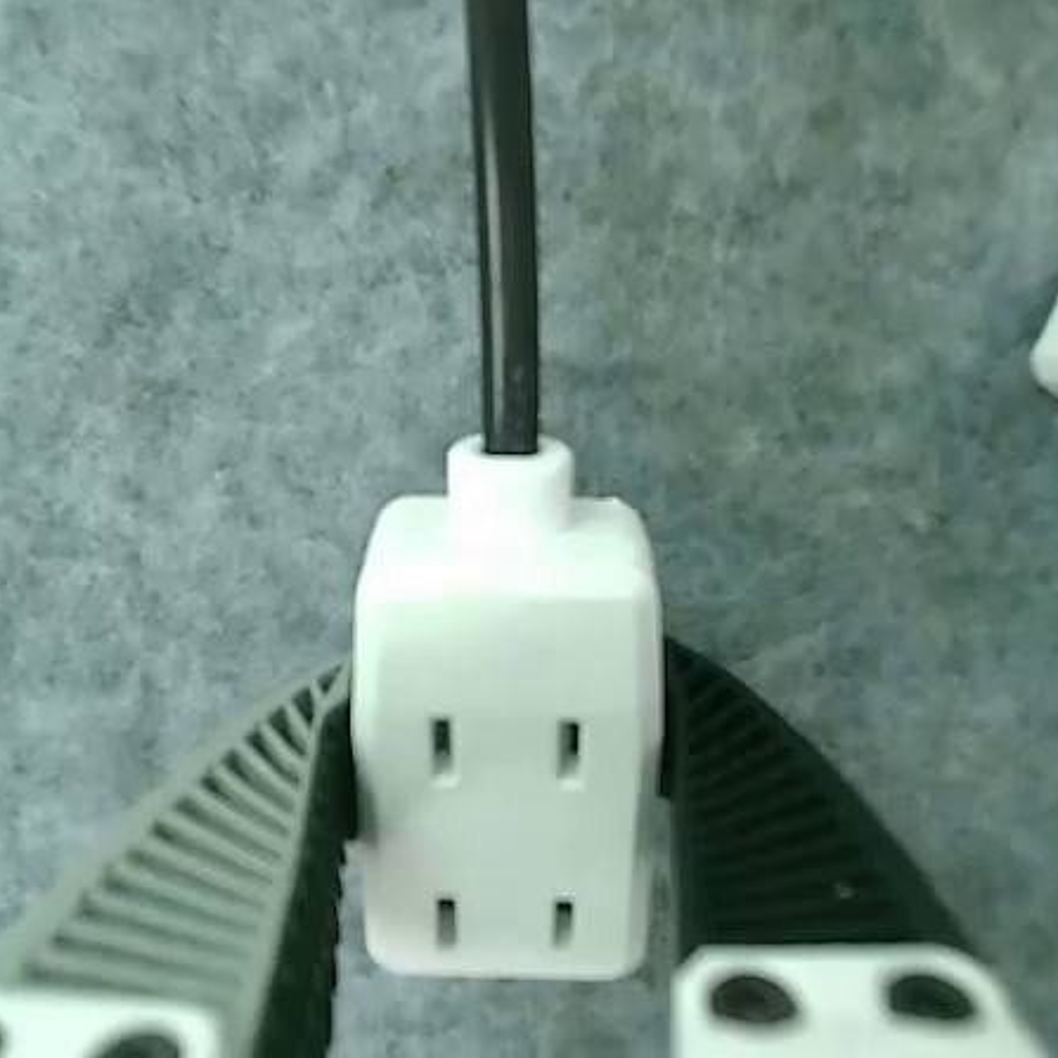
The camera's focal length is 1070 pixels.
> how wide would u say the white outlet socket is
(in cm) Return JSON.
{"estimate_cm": 3.0}
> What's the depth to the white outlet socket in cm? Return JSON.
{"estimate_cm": 9.9}
